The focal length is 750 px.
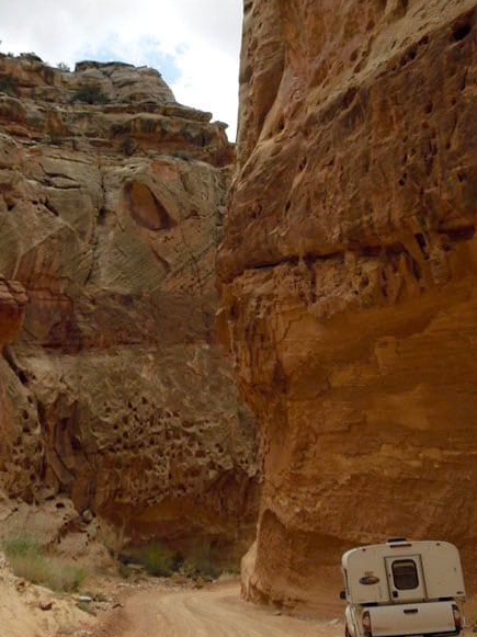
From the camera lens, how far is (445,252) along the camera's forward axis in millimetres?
11979

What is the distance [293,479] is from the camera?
16637mm

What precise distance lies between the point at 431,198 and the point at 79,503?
2246 centimetres

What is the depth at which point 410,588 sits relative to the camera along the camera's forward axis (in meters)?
9.35

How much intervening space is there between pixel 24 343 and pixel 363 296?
69.3ft

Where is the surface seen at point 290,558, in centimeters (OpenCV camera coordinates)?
(108, 510, 1674)

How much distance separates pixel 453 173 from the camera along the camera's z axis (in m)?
11.2

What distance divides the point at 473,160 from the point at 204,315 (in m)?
25.8

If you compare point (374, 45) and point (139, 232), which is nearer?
point (374, 45)

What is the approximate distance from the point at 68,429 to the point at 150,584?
709cm

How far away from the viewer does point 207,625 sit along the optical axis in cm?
1535

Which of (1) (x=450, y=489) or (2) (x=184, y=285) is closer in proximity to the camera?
(1) (x=450, y=489)

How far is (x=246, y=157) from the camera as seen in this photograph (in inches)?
792

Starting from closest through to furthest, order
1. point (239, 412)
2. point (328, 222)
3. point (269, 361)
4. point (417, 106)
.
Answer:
point (417, 106) → point (328, 222) → point (269, 361) → point (239, 412)

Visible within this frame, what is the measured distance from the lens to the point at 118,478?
31.2 meters

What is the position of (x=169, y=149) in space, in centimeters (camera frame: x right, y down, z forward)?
(-381, -935, 4083)

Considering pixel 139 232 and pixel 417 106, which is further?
pixel 139 232

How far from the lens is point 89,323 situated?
109 feet

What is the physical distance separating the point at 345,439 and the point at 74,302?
2067cm

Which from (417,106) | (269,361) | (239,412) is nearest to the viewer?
(417,106)

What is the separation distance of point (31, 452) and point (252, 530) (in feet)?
35.1

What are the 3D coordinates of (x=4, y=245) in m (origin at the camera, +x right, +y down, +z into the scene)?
(-9.70, -3.06, 30.69)

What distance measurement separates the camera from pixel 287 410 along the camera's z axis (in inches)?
672
